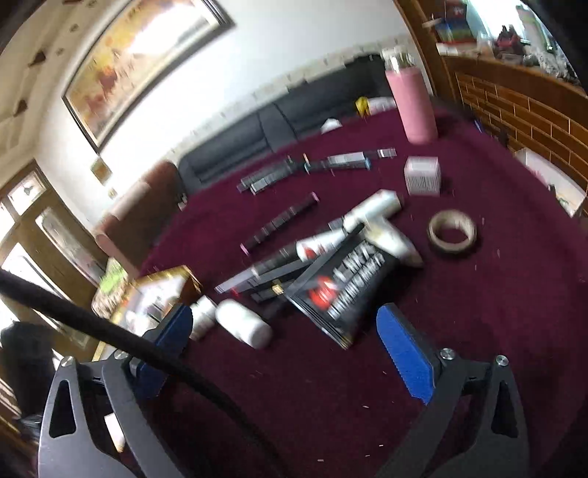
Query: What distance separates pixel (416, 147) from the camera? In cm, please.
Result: 33.6
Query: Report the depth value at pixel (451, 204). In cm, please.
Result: 22.3
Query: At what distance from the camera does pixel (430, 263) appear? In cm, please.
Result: 19.4
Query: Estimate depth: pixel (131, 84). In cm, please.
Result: 124.9
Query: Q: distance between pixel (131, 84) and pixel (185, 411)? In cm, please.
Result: 219.7
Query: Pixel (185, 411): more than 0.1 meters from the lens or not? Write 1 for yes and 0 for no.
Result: 1
